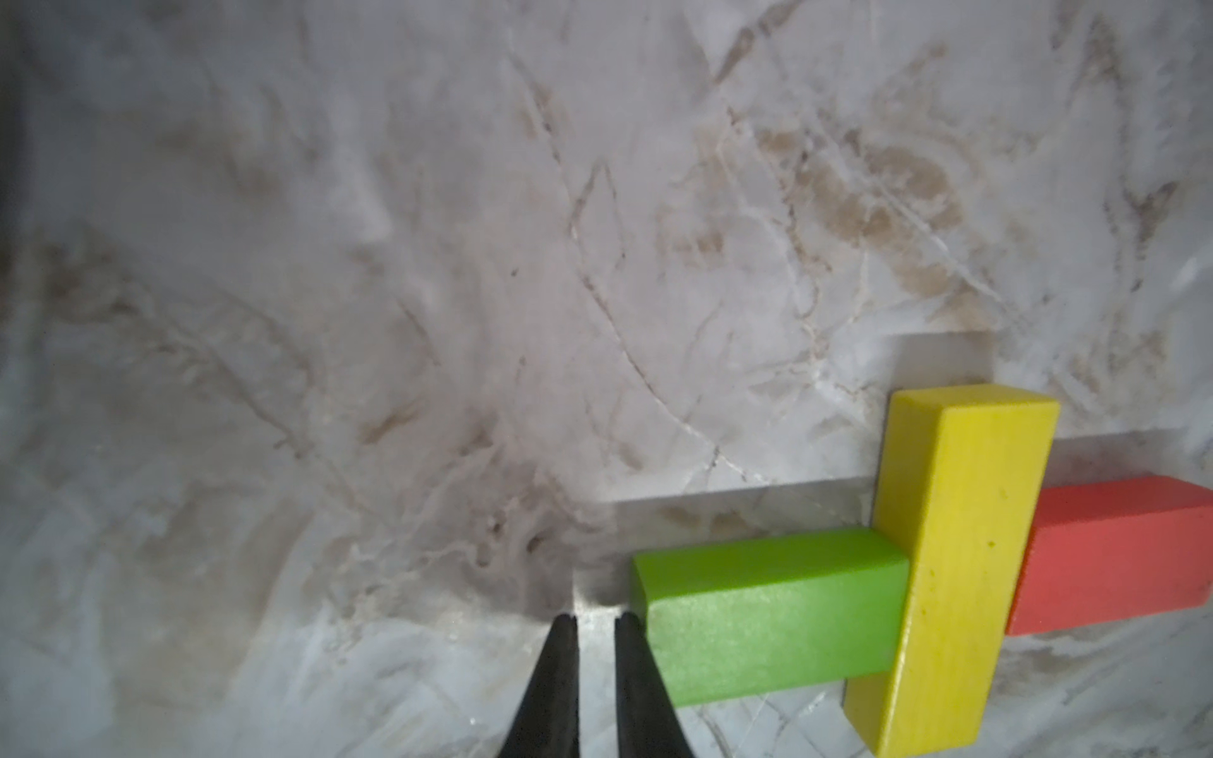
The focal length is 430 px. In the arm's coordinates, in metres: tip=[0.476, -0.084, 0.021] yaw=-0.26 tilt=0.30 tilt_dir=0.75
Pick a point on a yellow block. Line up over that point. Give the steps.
Yellow block: pixel (966, 438)
Where the gripper would land: (594, 614)
Offset right in the picture ≈ 0.076 m
Offset up in the picture ≈ 0.042 m
Picture right, in the arm's axes = (cos(yaw), sin(yaw)) = (cos(-0.26), sin(-0.26)) = (0.966, -0.257)
Picture up, in the arm's axes = (-sin(yaw), cos(yaw)) = (0.257, 0.966)
Move = offset right × picture right + offset up × picture up = 0.076 × (0.966, -0.257) + 0.042 × (0.257, 0.966) = (0.084, 0.021) m
Goal = tip + move = (0.476, -0.084) + (0.084, 0.021) = (0.560, -0.063) m
Distance to move = √(0.084² + 0.021²) = 0.087 m
Already lined up (within 0.02 m)? 0.087 ≥ 0.02, so no
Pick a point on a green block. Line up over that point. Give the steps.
Green block: pixel (772, 614)
Where the gripper would land: (594, 614)
Offset right in the picture ≈ 0.037 m
Offset up in the picture ≈ 0.007 m
Picture right, in the arm's axes = (cos(yaw), sin(yaw)) = (cos(-0.26), sin(-0.26)) = (0.966, -0.257)
Picture up, in the arm's axes = (-sin(yaw), cos(yaw)) = (0.257, 0.966)
Move = offset right × picture right + offset up × picture up = 0.037 × (0.966, -0.257) + 0.007 × (0.257, 0.966) = (0.038, -0.003) m
Goal = tip + move = (0.476, -0.084) + (0.038, -0.003) = (0.514, -0.087) m
Distance to move = √(0.038² + (-0.003)²) = 0.038 m
Already lined up (within 0.02 m)? 0.038 ≥ 0.02, so no
